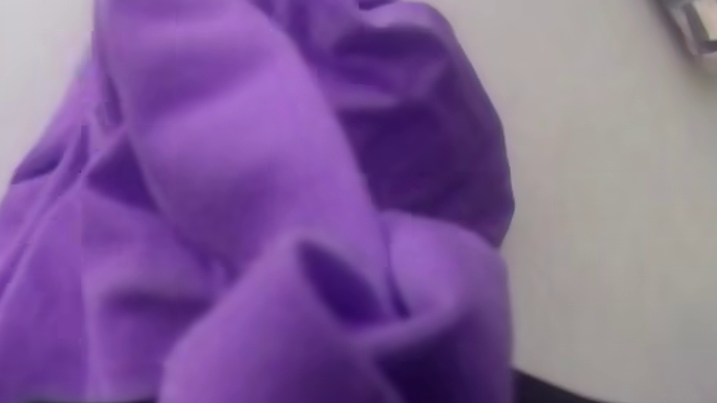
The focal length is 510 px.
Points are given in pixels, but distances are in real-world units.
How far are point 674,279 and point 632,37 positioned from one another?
16.5cm

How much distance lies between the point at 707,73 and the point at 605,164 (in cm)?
17.7

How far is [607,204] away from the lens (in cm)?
26.2

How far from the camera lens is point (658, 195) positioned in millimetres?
287

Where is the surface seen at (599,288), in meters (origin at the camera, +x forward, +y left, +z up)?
(0.258, -0.134, -0.049)

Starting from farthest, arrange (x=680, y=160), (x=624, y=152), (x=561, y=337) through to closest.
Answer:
(x=680, y=160) > (x=624, y=152) > (x=561, y=337)

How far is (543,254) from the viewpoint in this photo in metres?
0.239

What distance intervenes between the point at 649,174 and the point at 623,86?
0.193 ft

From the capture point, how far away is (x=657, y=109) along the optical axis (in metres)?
0.290

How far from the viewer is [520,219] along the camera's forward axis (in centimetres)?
23.2

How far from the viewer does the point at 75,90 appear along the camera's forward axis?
15.1 centimetres

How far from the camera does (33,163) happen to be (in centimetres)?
14.1

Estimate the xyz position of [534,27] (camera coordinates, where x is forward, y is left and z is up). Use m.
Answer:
(0.242, -0.091, 0.090)

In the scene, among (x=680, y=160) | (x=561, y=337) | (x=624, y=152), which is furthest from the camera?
(x=680, y=160)

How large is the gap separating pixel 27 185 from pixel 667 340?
366mm

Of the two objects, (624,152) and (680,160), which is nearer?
(624,152)

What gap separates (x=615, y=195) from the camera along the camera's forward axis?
0.266 metres

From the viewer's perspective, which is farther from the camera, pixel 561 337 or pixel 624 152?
pixel 624 152

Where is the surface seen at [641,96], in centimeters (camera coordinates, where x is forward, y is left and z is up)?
(28.2, -17.8, 6.7)

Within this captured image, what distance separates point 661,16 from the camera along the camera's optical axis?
0.992ft

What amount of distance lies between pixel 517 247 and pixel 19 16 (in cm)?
23.0

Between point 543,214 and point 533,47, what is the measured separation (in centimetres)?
8.5

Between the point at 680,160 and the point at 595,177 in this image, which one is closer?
the point at 595,177
